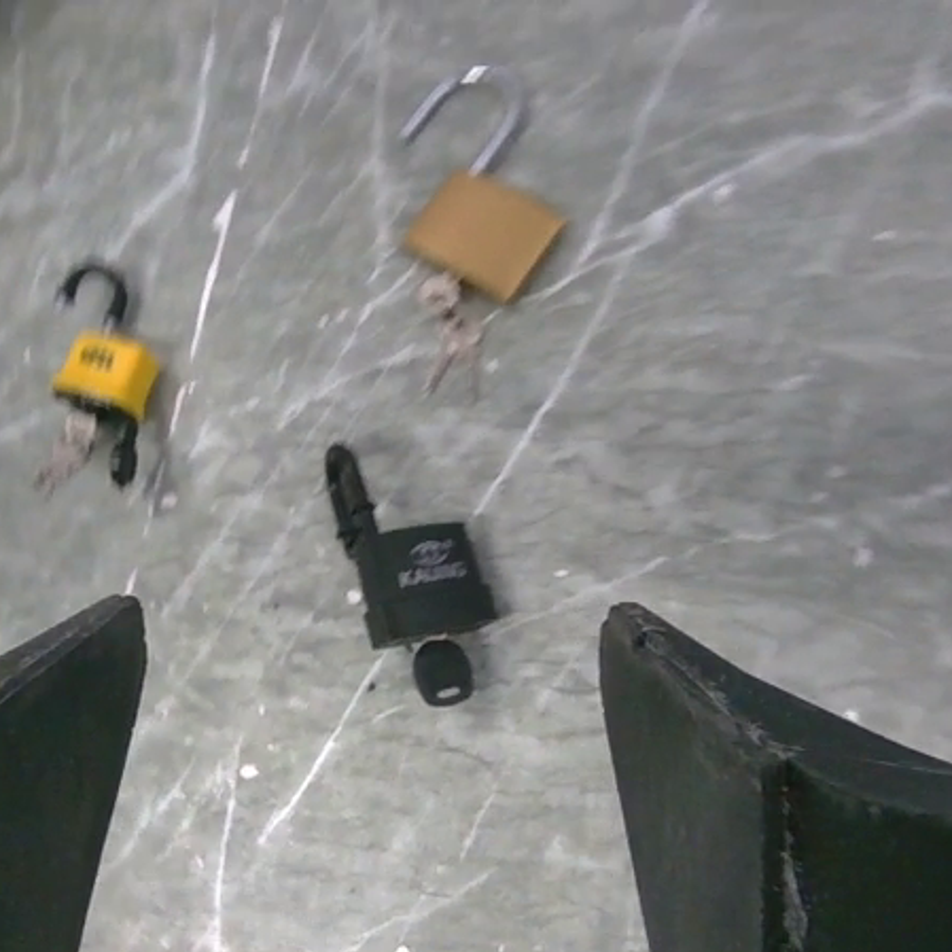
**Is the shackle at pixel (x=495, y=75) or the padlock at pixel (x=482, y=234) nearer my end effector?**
the padlock

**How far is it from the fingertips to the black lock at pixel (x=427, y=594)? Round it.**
25 cm

